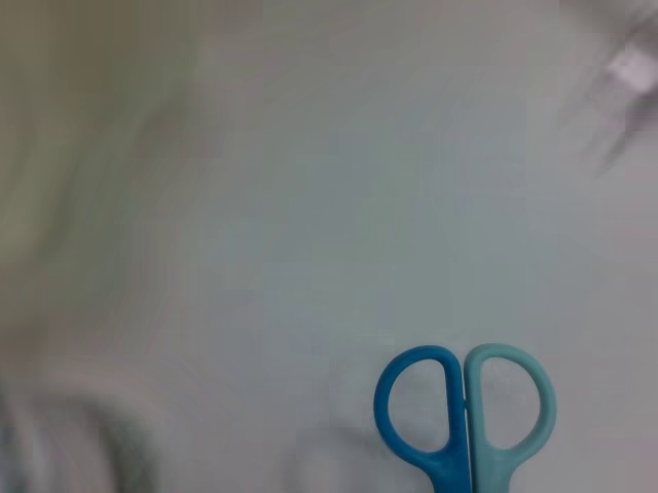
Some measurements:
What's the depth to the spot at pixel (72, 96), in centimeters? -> 23.5 cm
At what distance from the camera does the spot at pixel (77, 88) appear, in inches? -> 9.2 in
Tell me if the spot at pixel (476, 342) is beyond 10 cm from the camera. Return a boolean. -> true
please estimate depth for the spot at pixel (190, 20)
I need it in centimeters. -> 25.2 cm
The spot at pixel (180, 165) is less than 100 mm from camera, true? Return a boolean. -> false
